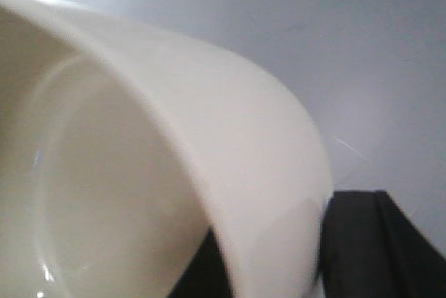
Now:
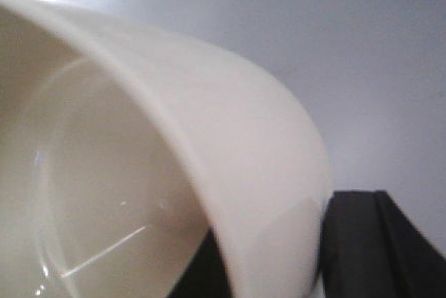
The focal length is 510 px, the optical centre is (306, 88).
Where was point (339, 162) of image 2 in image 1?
[350, 107]
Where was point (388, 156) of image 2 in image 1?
[394, 101]
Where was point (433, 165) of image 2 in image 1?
[434, 106]
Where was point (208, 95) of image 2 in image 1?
moved
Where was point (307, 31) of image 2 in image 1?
out of view
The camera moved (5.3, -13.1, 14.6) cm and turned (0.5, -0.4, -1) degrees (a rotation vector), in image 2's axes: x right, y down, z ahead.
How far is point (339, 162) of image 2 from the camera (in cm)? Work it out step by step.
Same point in image 1: (350, 107)
Lens distortion: small
Corrected for the turn = (350, 107) rotated by (-0.5, 0.4, 1) degrees = (353, 112)
Parallax in y = 112 - 162 = -50 px
Pixels from centre = 112 - 88 = 24 px
Depth = (focal length × move down - pixels from centre × move ahead) / parallax = (510 × (-13.1) - 24 × 14.6) / (-50) = (-6681 - 350.4) / (-50) = -7031.4 / (-50) = 140.6 cm
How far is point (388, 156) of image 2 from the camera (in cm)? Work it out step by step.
Same point in image 1: (394, 101)
Lens distortion: small
Corrected for the turn = (394, 101) rotated by (-0.5, 0.4, 1) degrees = (397, 107)
Parallax in y = 107 - 156 = -49 px
Pixels from centre = 107 - 88 = 19 px
Depth = (focal length × move down - pixels from centre × move ahead) / parallax = (510 × (-13.1) - 19 × 14.6) / (-49) = (-6681 - 277.4) / (-49) = -6958.4 / (-49) = 142.0 cm
